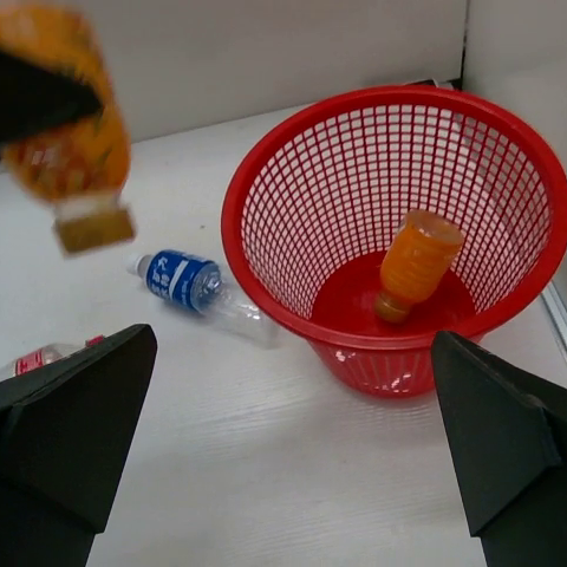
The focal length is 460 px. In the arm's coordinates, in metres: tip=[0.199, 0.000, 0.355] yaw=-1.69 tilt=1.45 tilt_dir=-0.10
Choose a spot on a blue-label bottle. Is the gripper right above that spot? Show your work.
Blue-label bottle: at (183, 280)
Going straight down, the gripper lands at: (367, 498)
Gap right in the picture: about -0.195 m
Gap up in the picture: about 0.227 m
Picture right, in the arm's axes = (cos(yaw), sin(yaw)) = (cos(-1.69), sin(-1.69)) = (-0.119, -0.993)
Picture up, in the arm's axes = (-sin(yaw), cos(yaw)) = (0.993, -0.119)
Move = gap right * picture right + gap up * picture up = -0.195 * (-0.119, -0.993) + 0.227 * (0.993, -0.119) = (0.249, 0.167) m
Goal = tip + move = (0.199, 0.000) + (0.249, 0.167) = (0.448, 0.167) m
Distance to move = sqrt(0.249^2 + 0.167^2) = 0.300 m
Lined up (within 0.02 m)? 0.300 >= 0.02, so no
